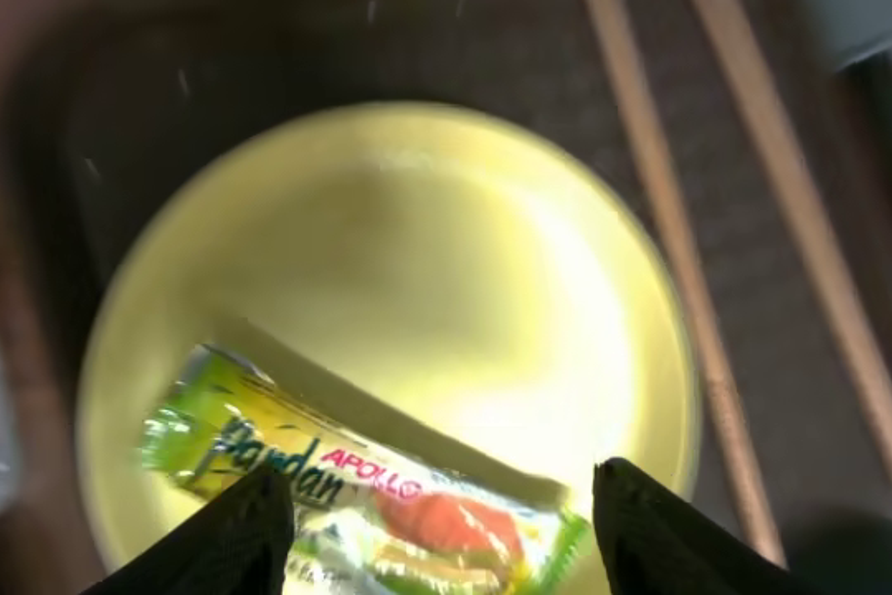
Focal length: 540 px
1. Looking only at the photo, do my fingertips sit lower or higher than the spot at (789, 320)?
lower
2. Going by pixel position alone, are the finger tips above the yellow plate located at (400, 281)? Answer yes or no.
no
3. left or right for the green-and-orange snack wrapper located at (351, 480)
left
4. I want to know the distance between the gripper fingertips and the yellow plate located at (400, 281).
3.7 in
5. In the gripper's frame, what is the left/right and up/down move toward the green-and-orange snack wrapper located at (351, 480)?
left 1.0 in / down 1.9 in
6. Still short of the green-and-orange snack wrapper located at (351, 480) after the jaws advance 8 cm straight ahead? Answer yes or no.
no
